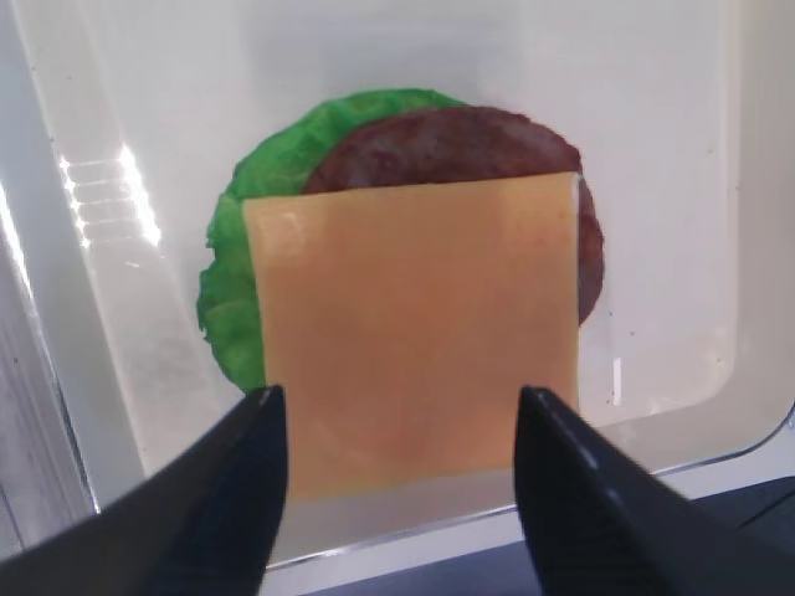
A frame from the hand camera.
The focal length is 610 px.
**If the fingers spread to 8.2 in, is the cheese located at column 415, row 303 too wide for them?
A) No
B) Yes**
A)

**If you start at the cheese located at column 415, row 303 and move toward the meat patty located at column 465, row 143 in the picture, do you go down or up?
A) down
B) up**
B)

